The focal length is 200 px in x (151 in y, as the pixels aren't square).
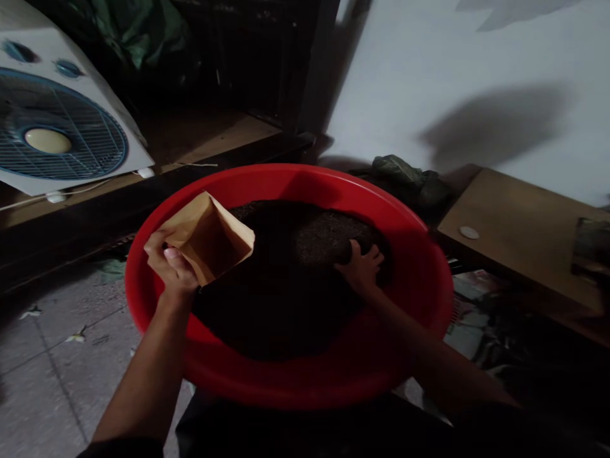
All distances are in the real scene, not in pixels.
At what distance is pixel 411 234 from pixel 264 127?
70.1 centimetres

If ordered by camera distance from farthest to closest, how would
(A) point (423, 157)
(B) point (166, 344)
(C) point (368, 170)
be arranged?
1. (C) point (368, 170)
2. (A) point (423, 157)
3. (B) point (166, 344)

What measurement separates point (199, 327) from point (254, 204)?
0.411 metres

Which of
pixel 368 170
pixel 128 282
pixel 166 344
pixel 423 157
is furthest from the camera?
pixel 368 170

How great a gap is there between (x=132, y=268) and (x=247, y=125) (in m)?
0.752

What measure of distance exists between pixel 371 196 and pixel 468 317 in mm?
1155

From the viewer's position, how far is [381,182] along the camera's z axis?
981mm

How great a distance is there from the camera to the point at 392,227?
0.539 m

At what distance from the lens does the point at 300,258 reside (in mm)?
564

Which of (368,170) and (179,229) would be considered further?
(368,170)

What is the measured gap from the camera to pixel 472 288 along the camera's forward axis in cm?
126.9

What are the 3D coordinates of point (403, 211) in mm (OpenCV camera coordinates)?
(230, -55, 522)

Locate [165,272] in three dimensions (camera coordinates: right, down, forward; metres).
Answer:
(-0.177, 0.072, 0.230)

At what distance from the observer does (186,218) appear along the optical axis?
249 millimetres

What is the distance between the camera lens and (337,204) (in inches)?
25.10

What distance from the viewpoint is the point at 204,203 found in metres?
0.271

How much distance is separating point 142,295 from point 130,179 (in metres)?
0.455

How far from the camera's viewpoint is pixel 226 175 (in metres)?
0.442

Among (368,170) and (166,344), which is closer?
(166,344)

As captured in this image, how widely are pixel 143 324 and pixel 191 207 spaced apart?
242mm

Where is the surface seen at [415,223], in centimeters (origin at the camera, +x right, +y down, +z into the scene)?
(24.6, -1.9, 50.4)

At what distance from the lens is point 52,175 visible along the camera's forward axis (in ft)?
1.219

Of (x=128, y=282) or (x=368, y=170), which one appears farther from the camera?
(x=368, y=170)
